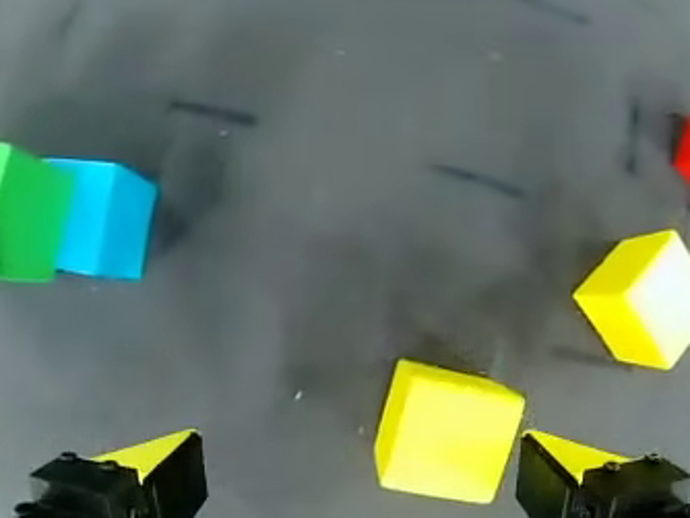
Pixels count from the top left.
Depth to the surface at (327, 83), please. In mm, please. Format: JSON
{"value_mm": 135}

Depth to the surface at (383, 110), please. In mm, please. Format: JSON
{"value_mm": 134}

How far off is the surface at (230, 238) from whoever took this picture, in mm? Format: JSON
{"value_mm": 131}

